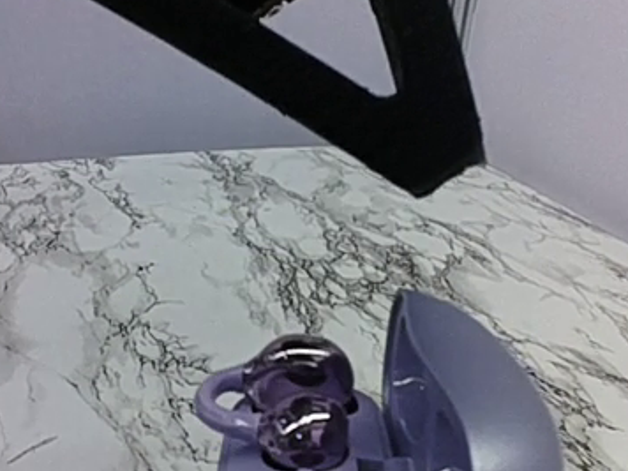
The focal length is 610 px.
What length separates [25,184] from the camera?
1.745 ft

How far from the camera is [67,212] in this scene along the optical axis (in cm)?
48.7

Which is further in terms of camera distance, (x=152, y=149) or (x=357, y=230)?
(x=152, y=149)

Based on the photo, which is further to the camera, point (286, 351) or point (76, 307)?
point (76, 307)

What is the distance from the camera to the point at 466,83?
9.1 centimetres

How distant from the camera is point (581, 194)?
692 mm

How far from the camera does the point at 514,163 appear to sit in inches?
30.95

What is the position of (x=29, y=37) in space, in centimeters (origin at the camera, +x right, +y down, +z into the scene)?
(-31.1, -21.8, 59.5)

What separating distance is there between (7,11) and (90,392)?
18.82 inches

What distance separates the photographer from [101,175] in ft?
1.89

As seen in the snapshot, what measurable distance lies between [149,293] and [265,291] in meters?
0.08

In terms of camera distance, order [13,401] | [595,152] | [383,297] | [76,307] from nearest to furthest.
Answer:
[13,401]
[76,307]
[383,297]
[595,152]

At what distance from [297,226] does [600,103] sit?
0.41 m

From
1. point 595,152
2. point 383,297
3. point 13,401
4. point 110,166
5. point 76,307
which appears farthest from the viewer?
point 595,152

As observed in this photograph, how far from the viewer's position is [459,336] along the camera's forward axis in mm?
81

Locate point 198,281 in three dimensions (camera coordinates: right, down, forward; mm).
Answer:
(-80, 32, 416)

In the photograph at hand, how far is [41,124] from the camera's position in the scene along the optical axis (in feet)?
2.10

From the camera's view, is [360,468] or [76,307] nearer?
[360,468]

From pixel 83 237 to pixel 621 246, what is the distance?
1.711 ft

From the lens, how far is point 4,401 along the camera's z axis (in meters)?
0.28

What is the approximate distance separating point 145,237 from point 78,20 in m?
0.31

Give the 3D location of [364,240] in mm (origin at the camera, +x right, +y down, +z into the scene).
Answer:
(42, 4, 512)

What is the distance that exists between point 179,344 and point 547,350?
0.24m
